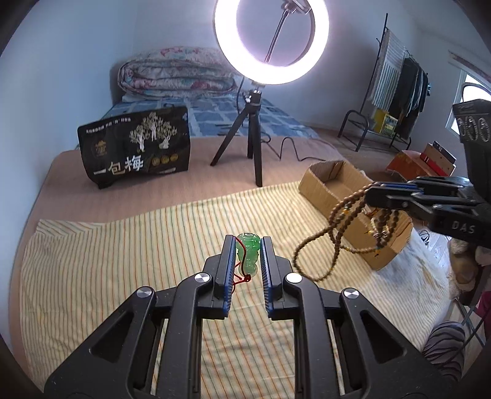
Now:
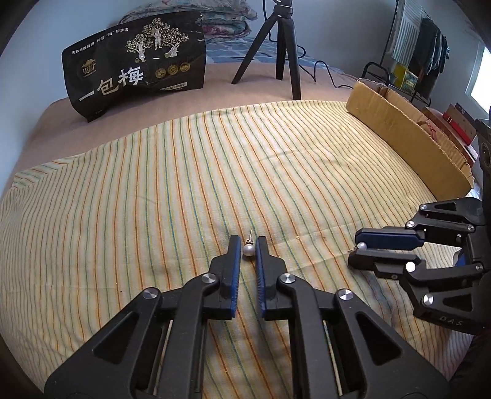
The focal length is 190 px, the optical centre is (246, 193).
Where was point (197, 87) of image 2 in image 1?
[183, 170]
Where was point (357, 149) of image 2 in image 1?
[295, 230]
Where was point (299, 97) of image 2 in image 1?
[261, 183]
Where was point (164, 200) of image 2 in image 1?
[163, 268]
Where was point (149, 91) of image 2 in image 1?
[147, 173]
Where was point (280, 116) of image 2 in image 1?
[239, 207]
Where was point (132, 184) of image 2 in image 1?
[143, 256]
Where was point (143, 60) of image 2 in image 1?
[142, 150]
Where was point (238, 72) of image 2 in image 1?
[216, 155]
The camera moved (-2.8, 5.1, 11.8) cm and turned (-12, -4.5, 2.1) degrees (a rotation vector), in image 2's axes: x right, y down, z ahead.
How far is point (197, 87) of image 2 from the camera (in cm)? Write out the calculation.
Same point in image 1: (183, 170)
Lens distortion: too large to triangulate
Depth by eye ≈ 28.0 cm
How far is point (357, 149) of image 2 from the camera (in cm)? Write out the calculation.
Same point in image 1: (295, 230)
Lens distortion: too large to triangulate
Depth by eye ≈ 20.8 cm
